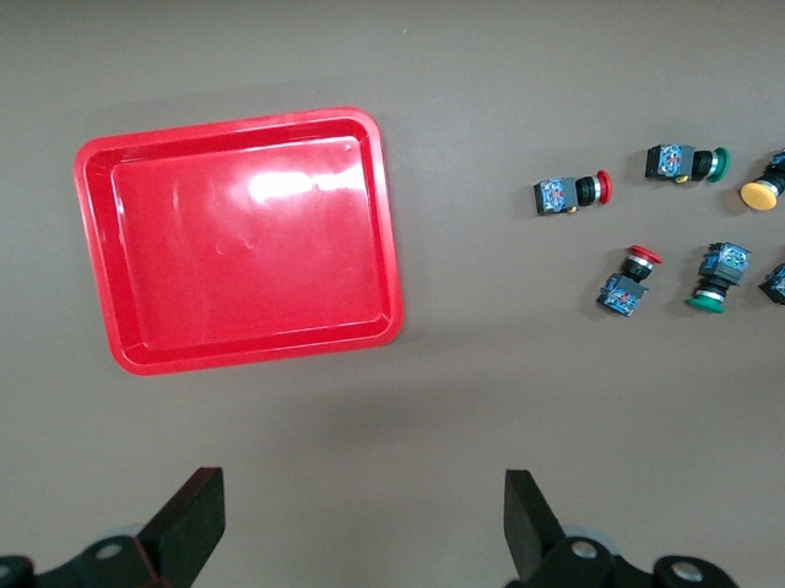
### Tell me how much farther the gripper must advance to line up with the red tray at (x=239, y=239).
389 mm

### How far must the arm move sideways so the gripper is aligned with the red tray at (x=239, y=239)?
Left: 169 mm

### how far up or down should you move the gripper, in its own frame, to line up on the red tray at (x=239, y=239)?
Up: 97 mm

